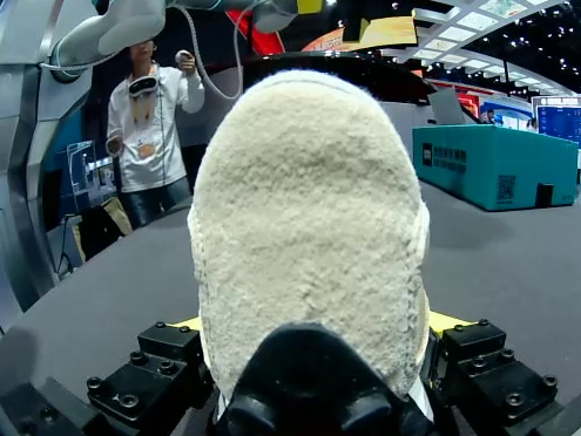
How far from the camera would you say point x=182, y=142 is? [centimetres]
253.4
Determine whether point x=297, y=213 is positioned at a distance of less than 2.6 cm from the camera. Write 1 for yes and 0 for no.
0
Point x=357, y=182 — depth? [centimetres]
6.1
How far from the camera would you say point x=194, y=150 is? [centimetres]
253.2
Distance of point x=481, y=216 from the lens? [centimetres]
28.9
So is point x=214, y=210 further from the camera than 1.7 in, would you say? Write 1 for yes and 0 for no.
1
